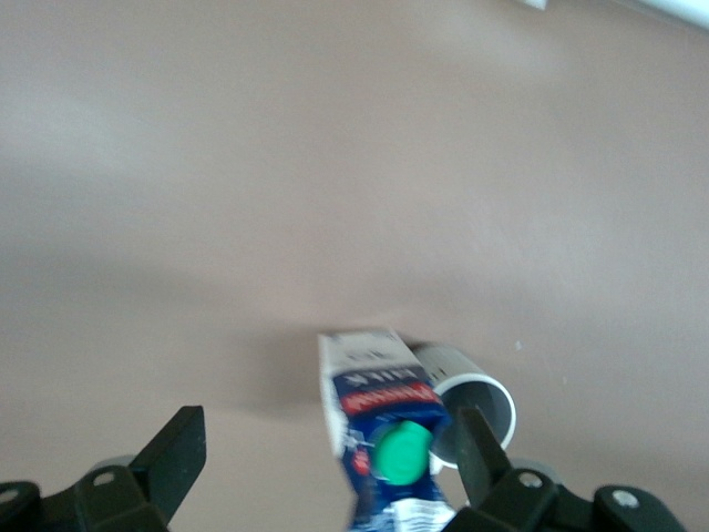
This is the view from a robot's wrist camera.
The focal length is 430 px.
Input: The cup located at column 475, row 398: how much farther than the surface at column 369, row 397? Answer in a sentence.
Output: The distance from the camera to the cup located at column 475, row 398 exceeds that to the surface at column 369, row 397 by 13.5 cm.
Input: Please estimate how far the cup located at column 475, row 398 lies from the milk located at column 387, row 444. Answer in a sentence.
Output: A string stretched from the cup located at column 475, row 398 to the milk located at column 387, row 444 would measure 18.6 cm.
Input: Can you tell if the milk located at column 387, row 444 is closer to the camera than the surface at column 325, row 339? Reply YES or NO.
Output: YES
